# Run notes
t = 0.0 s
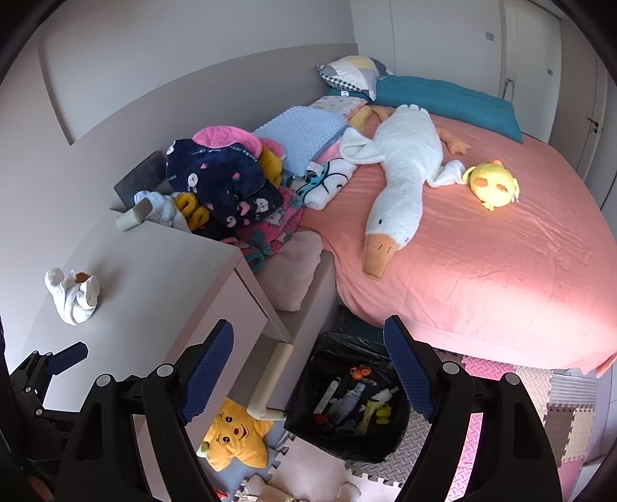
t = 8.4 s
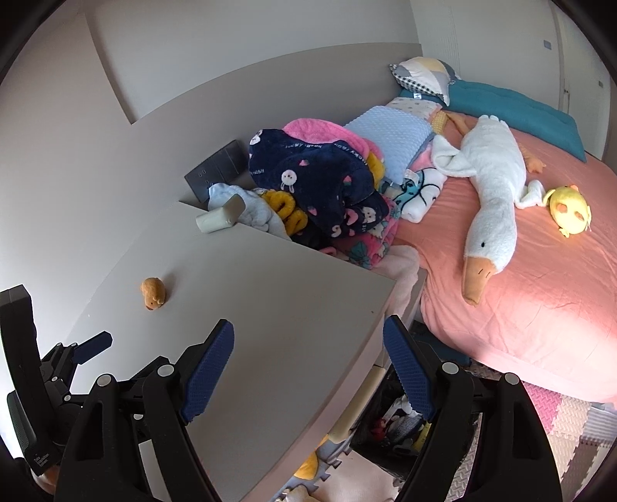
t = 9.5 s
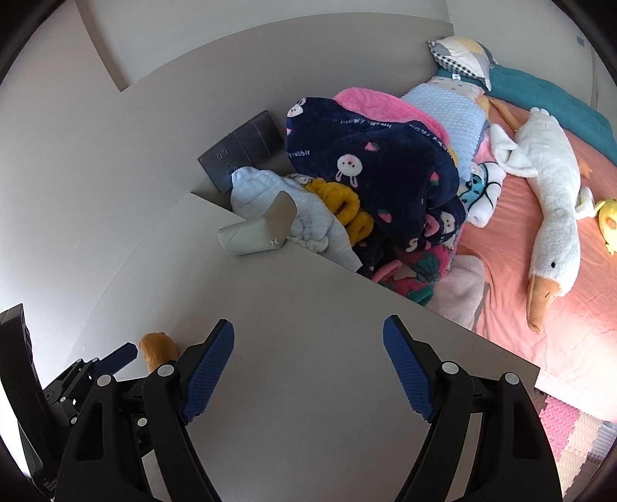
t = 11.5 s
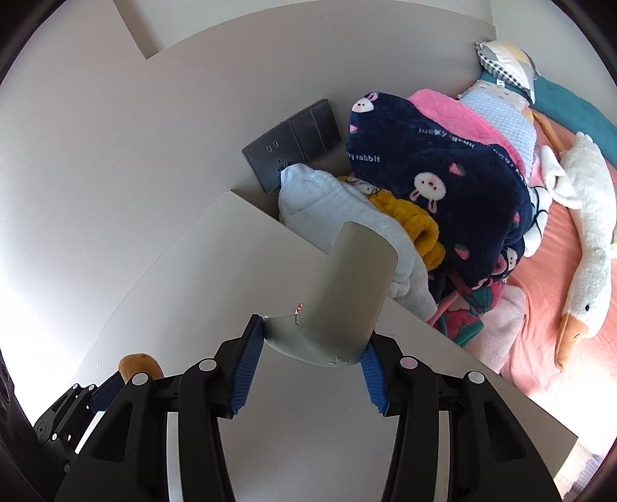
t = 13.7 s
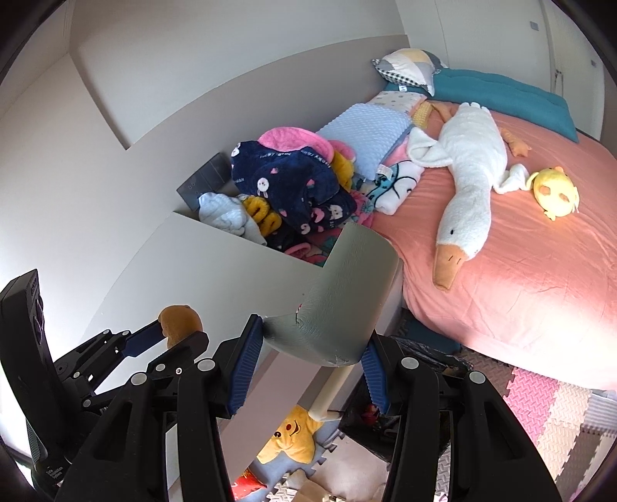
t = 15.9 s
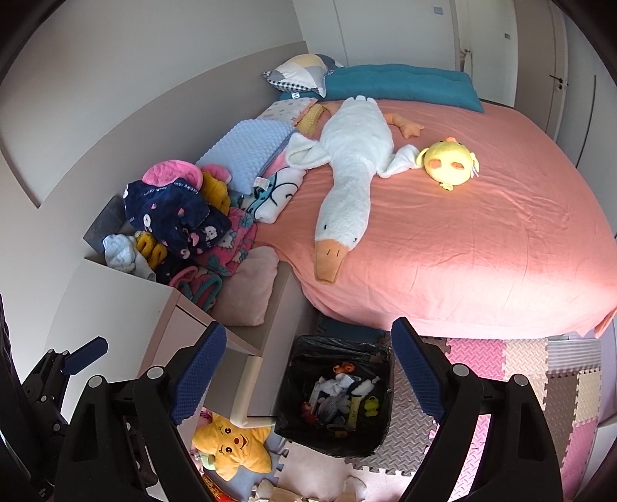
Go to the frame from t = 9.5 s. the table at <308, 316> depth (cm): 17.5
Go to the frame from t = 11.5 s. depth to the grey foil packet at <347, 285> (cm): 8.8
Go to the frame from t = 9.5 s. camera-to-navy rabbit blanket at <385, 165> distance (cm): 28.9
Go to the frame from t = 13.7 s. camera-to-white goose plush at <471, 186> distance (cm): 52.3
